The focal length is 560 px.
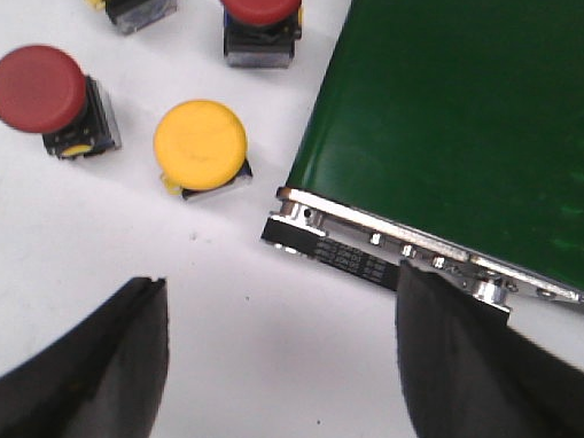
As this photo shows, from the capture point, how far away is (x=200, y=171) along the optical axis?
228mm

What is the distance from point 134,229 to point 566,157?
0.686 ft

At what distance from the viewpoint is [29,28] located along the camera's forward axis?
0.302m

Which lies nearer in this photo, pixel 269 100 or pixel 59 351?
pixel 59 351

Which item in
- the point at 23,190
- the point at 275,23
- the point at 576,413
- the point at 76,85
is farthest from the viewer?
the point at 23,190

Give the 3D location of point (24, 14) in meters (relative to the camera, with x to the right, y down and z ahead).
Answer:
(-0.147, -0.113, 0.303)

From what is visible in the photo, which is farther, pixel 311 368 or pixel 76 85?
pixel 311 368

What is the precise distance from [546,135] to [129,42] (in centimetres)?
21.7

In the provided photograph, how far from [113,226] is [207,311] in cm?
6.7

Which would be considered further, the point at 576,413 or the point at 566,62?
the point at 566,62

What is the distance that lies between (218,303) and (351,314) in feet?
0.231

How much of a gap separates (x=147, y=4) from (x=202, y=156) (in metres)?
0.108

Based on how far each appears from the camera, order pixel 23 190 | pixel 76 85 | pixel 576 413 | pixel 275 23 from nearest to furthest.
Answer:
pixel 576 413
pixel 76 85
pixel 275 23
pixel 23 190

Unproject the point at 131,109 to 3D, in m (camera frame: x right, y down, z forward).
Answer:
(-0.087, -0.060, 0.302)

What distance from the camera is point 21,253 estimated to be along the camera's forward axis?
0.293 m

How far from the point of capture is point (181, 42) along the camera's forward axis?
0.306 m

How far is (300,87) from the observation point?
0.308m

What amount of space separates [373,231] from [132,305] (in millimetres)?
147

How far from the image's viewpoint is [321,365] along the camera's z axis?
299 millimetres

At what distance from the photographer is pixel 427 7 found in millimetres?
242

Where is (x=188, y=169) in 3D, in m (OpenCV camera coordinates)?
(-0.042, -0.020, 0.227)

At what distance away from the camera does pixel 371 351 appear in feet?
0.989

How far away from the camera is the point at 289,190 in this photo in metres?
0.234
